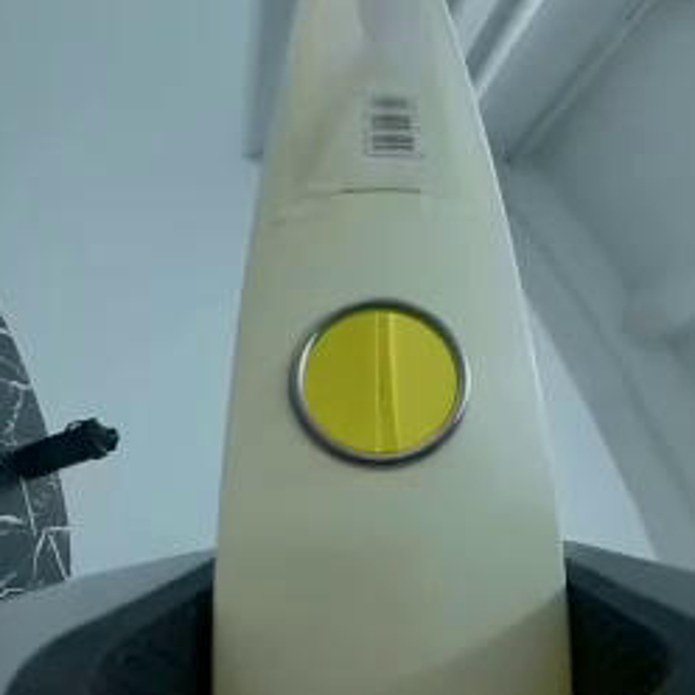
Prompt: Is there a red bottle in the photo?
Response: No, there isn't.

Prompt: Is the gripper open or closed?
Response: It is at least partly open, with its fingers apart on either side of the cream object.

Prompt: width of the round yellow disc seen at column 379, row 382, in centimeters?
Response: Approximately 4.3 centimetres.

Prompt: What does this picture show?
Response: A long, cream-coloured tapered object with a metal-rimmed yellow circle and a barcode label sits between dark gripper fingers, with a pale background and a dark, white-veined surface at the left.

